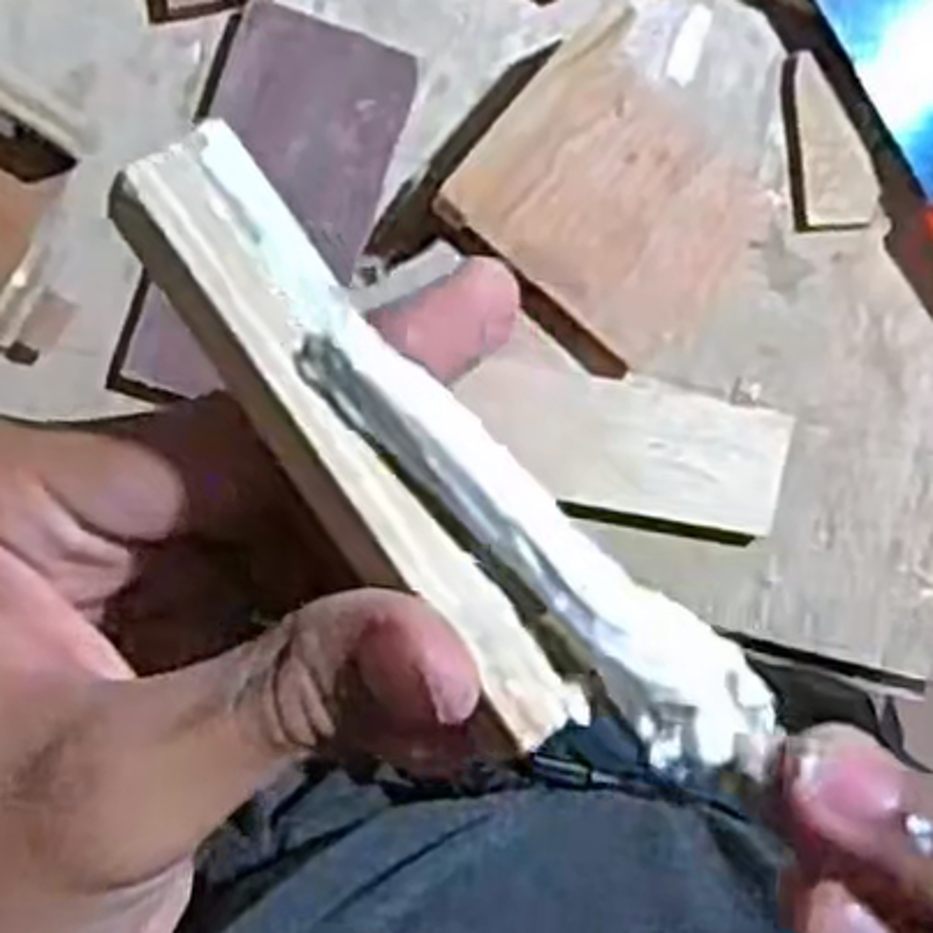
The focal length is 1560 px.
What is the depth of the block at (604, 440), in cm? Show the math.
Opposite edges: (455, 391), (787, 457)
Physical size ≈ 17.0 cm
Size in the image = √((787 − 455)² + (457 − 391)²) = 338 px
Distance from the camera = focal length × physical size / size in the image = 1560 × 17.0 / 338 = 78.5 cm
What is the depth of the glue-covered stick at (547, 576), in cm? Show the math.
Opposite edges: (346, 316), (764, 784)
Physical size ≈ 8.5 cm
Size in the image = √((764 − 346)² + (784 − 316)²) = 627 px
Distance from the camera = focal length × physical size / size in the image = 1560 × 8.5 / 627 = 21.1 cm
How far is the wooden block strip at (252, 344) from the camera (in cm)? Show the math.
Opposite edges: (153, 151), (554, 732)
Physical size ≈ 9.7 cm
Size in the image = √((554 − 153)² + (732 − 151)²) = 706 px
Distance from the camera = focal length × physical size / size in the image = 1560 × 9.7 / 706 = 21.4 cm
